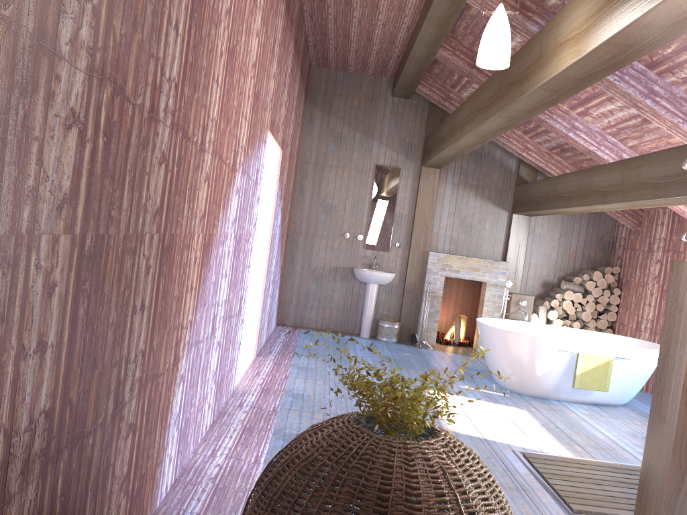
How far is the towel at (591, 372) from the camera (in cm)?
577.7
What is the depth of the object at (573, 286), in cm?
813.1
